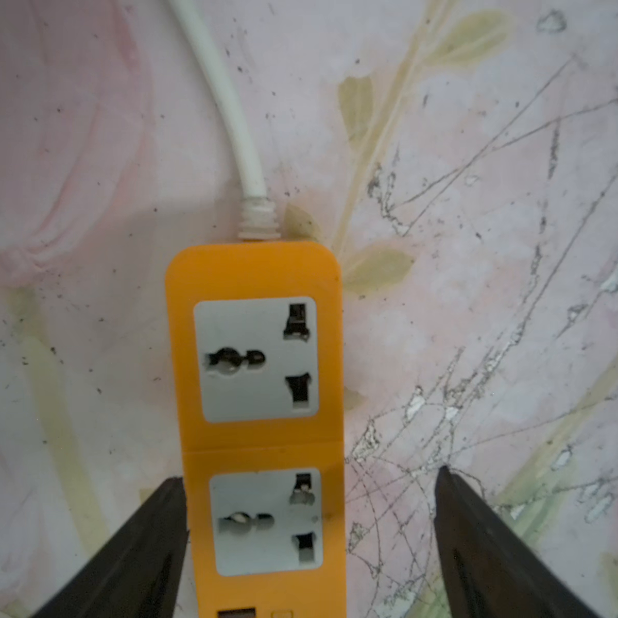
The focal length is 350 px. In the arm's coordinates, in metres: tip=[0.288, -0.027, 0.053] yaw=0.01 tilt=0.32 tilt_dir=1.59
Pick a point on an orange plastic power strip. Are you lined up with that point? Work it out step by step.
Orange plastic power strip: pixel (252, 269)
Spot straight below the gripper: (312, 478)
Gap right in the image ≈ -0.015 m
Gap up in the image ≈ 0.058 m
Image right, in the arm's axes = (cos(yaw), sin(yaw)) = (cos(0.01), sin(0.01)) = (1.000, 0.010)
Image up, in the arm's axes = (-sin(yaw), cos(yaw)) = (-0.010, 1.000)
Move = gap right × image right + gap up × image up = -0.015 × (1.000, 0.010) + 0.058 × (-0.010, 1.000) = (-0.016, 0.058) m
New position = tip + move = (0.288, -0.027) + (-0.016, 0.058) = (0.272, 0.031) m
Distance to move = √((-0.016)² + 0.058²) = 0.060 m
Lined up (within 0.02 m)? 0.060 ≥ 0.02, so no
